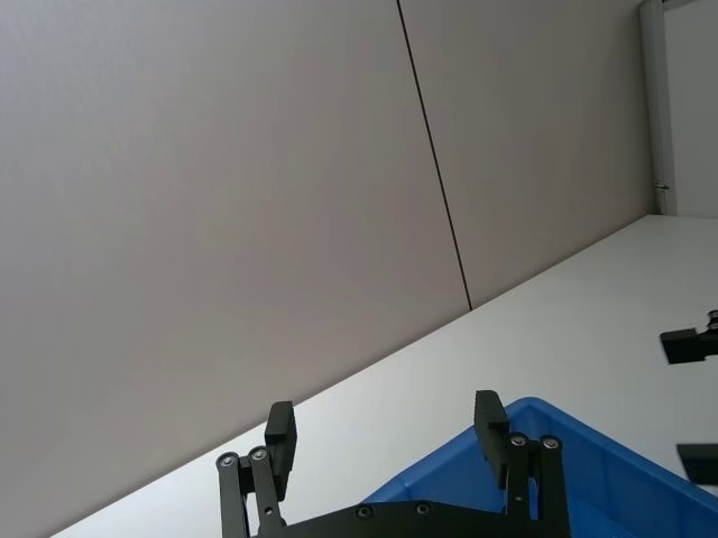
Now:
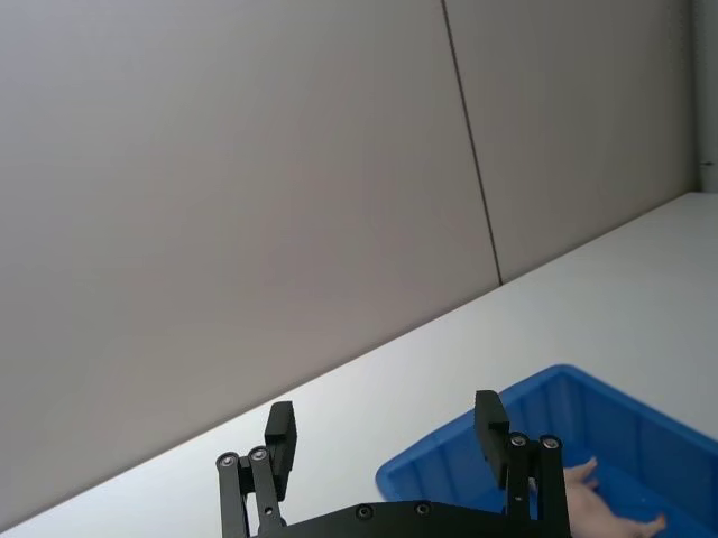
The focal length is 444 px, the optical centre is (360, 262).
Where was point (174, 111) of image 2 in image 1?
[133, 141]
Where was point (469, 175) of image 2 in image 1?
[436, 202]
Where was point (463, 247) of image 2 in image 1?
[432, 273]
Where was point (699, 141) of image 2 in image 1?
[653, 167]
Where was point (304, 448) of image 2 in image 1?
hidden
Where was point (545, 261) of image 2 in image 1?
[513, 285]
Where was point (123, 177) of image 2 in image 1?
[79, 209]
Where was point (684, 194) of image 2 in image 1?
[643, 217]
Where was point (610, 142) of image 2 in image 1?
[572, 169]
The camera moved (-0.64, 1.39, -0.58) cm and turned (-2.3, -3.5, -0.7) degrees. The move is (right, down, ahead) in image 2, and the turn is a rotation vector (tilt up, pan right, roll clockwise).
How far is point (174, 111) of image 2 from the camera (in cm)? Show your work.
In image 1: (133, 141)
Lens distortion: small
Without the rotation = (133, 141) rotated by (2.3, 3.5, 0.7) degrees = (165, 123)
Shift in y = 123 - 111 = 12 px
Pixels from centre = 123 - 262 = -139 px
Depth = (focal length · move down - pixels from centre · move ahead) / shift = (444 · 1.39 - (-139) · (-0.58)) / 12 = (617.16 - 80.62) / 12 = 536.54 / 12 = 44.7 cm
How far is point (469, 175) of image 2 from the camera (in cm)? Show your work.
In image 1: (436, 202)
Lens distortion: small
Without the rotation = (436, 202) rotated by (2.3, 3.5, 0.7) degrees = (466, 184)
Shift in y = 184 - 175 = 9 px, too small to triangulate
Depth by eye ≈ 60.2 cm
